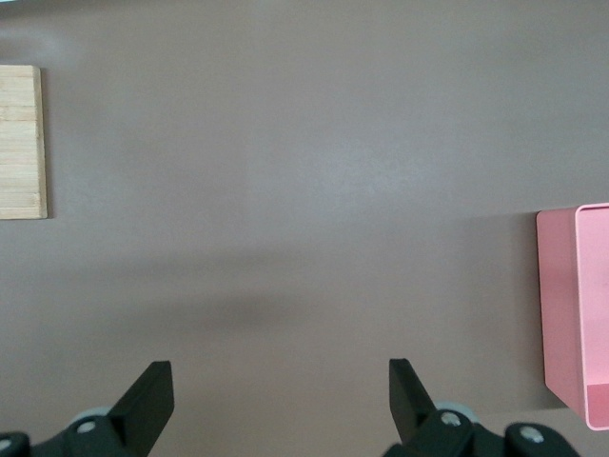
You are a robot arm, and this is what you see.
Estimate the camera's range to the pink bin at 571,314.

53.1 centimetres or so.

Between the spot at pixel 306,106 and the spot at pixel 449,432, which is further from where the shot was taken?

The spot at pixel 306,106, by depth.

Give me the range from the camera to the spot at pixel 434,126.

59.6 centimetres.

